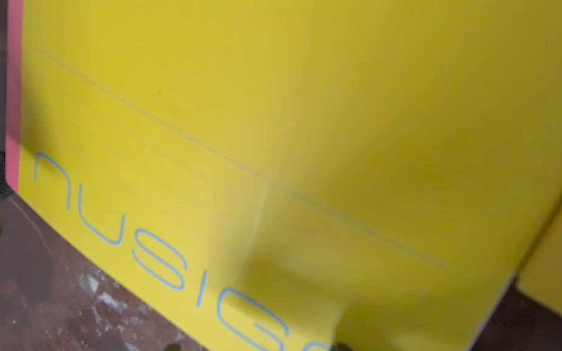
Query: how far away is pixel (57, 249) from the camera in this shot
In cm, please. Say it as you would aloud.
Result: fifteen centimetres
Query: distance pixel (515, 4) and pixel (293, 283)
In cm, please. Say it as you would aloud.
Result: seven centimetres
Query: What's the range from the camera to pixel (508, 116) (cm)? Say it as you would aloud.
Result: seven centimetres
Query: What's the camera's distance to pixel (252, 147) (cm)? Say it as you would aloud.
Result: nine centimetres
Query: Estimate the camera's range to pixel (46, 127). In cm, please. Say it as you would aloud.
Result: thirteen centimetres
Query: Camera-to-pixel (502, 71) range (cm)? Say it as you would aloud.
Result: seven centimetres
